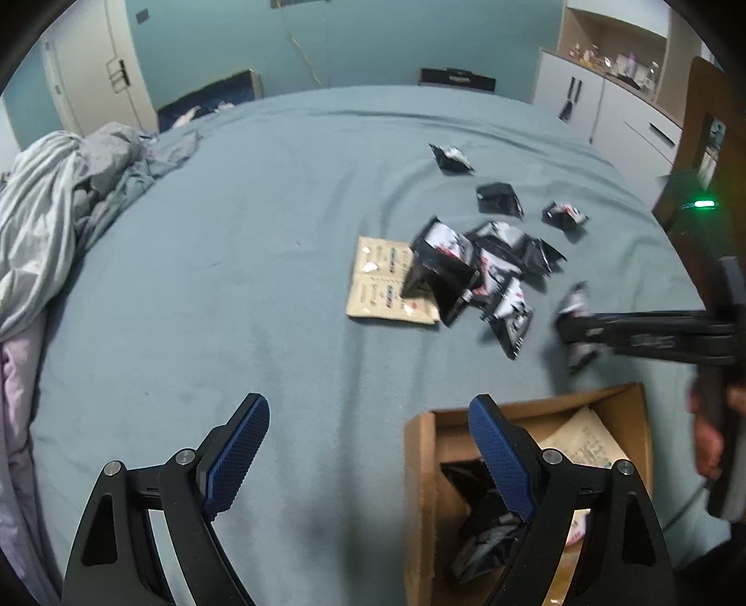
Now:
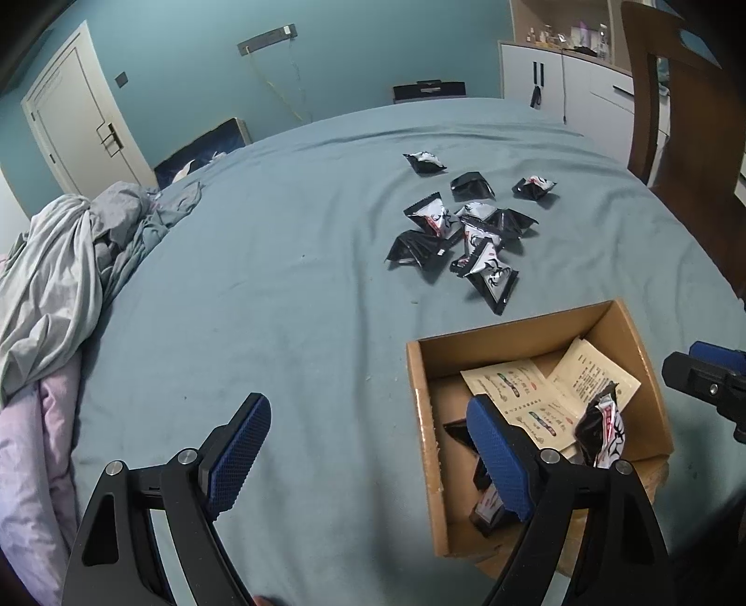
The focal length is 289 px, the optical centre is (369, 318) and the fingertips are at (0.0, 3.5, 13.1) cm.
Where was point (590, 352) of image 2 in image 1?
[595, 426]
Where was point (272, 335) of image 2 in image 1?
[251, 337]
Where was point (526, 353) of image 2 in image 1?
[533, 416]
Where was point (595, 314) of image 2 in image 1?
[612, 392]
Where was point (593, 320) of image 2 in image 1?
[608, 395]
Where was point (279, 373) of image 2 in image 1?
[256, 386]
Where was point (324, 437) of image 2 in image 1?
[300, 472]
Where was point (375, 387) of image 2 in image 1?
[363, 425]
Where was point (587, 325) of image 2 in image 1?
[599, 397]
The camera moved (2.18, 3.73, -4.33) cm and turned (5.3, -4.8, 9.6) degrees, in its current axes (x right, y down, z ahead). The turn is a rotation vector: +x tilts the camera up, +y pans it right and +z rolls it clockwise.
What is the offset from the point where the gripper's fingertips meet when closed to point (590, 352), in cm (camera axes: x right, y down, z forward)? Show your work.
In image 1: (595, 426)
Lens distortion: too large to triangulate
Depth: about 18.0 cm
Right of the camera: about 17.6 cm
Down from the camera: about 2.7 cm
Offset = (right, down, depth) - fingertips = (17.6, 2.7, 18.0) - (0.0, 3.5, 13.1) = (17.6, -0.8, 4.9) cm
Would closing now pinch that exact spot? no
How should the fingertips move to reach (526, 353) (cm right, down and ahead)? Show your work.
In image 1: (533, 416)
Lens distortion: too large to triangulate
Depth: about 21.0 cm
Right of the camera: about 12.8 cm
Down from the camera: about 2.9 cm
Offset = (right, down, depth) - fingertips = (12.8, 2.9, 21.0) - (0.0, 3.5, 13.1) = (12.8, -0.6, 7.9) cm
Would closing now pinch that exact spot? no
